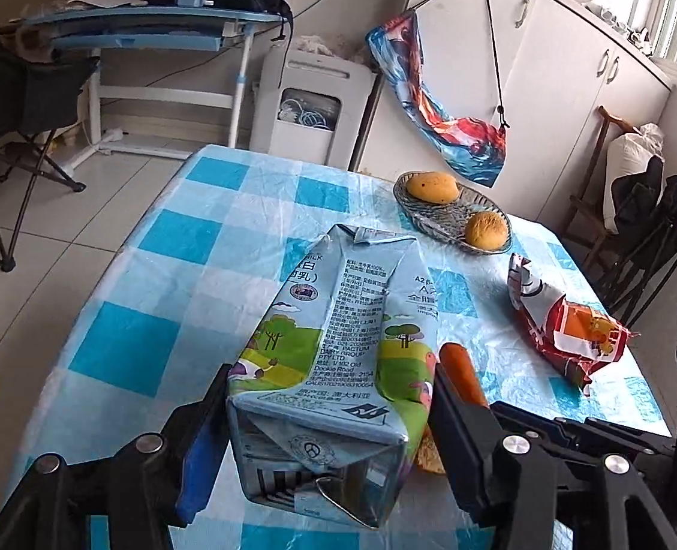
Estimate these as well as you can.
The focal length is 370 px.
(1) Tell me: the spot at pixel (x=231, y=140) or the spot at pixel (x=634, y=406), which is nearer the camera?
Solution: spot at pixel (x=634, y=406)
(2) What's the distance to the spot at pixel (x=274, y=198) from the camera position, in centimetres?
Solution: 34.8
(3) the depth at the spot at pixel (x=343, y=545), in centimetres?
Solution: 13.8
(4) How far into the scene is the spot at pixel (x=440, y=499), counting from the camera, in centimetres?
Solution: 16.7
(5) For this image, determine the depth of the spot at pixel (x=569, y=414). In centimetres, please.
Solution: 23.1
(6) For this image, determine the depth of the spot at pixel (x=424, y=484). In centimetres, please.
Solution: 17.2
